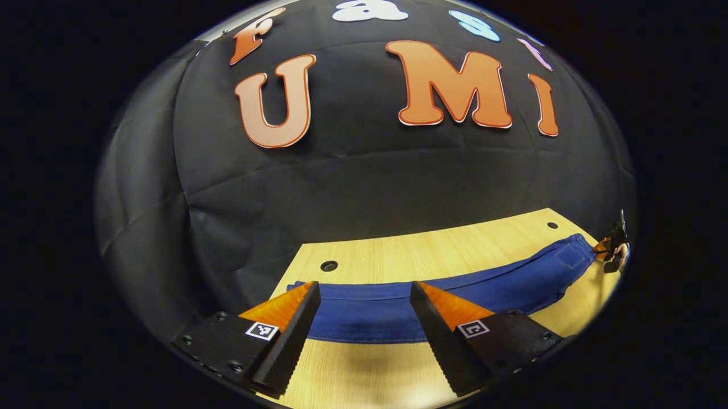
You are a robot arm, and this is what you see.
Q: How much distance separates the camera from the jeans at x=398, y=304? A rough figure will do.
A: about 38 cm
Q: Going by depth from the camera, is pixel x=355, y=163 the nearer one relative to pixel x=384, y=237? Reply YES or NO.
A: YES
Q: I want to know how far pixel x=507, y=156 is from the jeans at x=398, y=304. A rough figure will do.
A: about 62 cm
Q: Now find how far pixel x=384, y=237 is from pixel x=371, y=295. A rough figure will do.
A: about 32 cm
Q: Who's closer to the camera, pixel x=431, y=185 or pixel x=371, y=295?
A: pixel x=371, y=295
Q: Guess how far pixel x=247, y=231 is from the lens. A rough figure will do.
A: about 65 cm
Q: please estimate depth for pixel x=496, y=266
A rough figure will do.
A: about 41 cm
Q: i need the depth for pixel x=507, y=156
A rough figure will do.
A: about 45 cm
